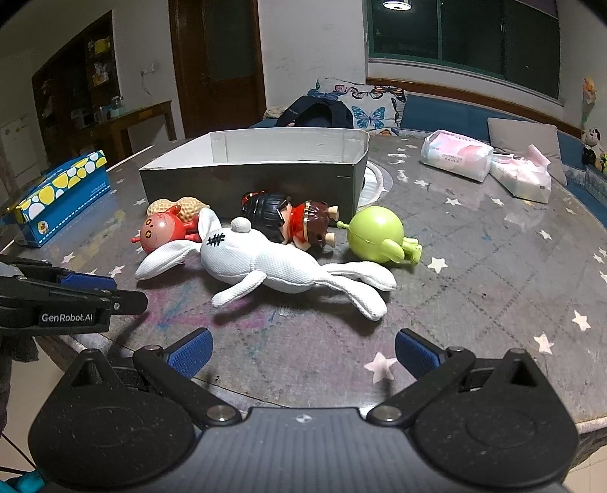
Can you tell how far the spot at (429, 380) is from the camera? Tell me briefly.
The depth of the spot at (429, 380) is 7.1 cm.
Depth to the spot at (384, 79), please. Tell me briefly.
The distance between the lens and the spot at (384, 79) is 187.7 cm.
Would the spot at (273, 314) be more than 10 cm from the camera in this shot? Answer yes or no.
Yes.
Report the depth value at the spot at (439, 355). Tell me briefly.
In camera coordinates, the spot at (439, 355) has a depth of 9.2 cm.
